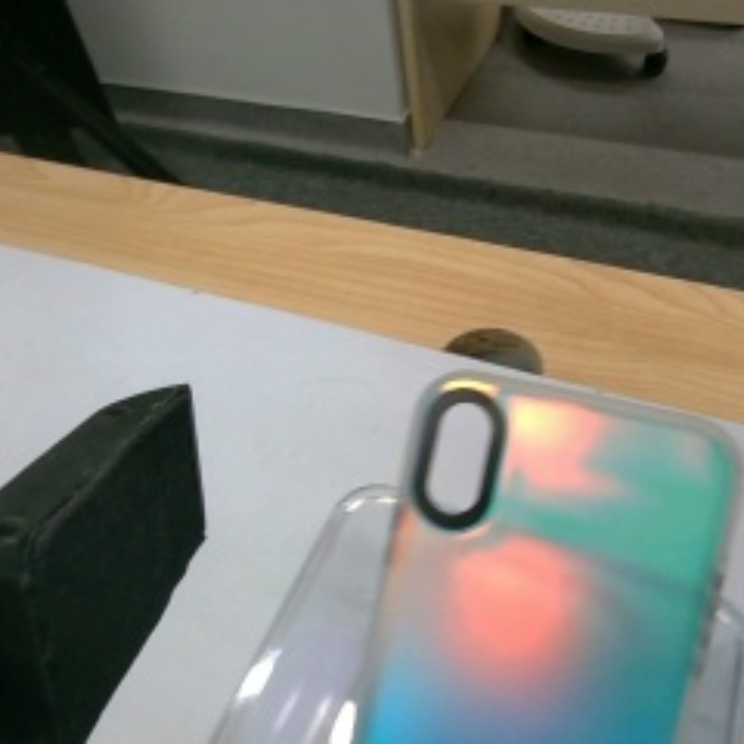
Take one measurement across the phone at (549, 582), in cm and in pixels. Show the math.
Real span ≈ 7.1 cm
Opposite edges: (389, 549), (711, 616)
Apparent span = √((711 − 389)² + (616 − 549)²) = 329 px
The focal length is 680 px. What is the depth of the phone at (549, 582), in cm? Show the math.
Distance from the camera = focal length × real span / apparent span = 680 × 7.1 / 329 = 14.7 cm
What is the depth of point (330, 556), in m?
0.238
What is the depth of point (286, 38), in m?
1.371
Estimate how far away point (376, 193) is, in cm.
142.1
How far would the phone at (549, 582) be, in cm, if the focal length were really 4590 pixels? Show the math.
Distance from the camera = focal length × real span / apparent span = 4590 × 7.1 / 329 = 99.1 cm
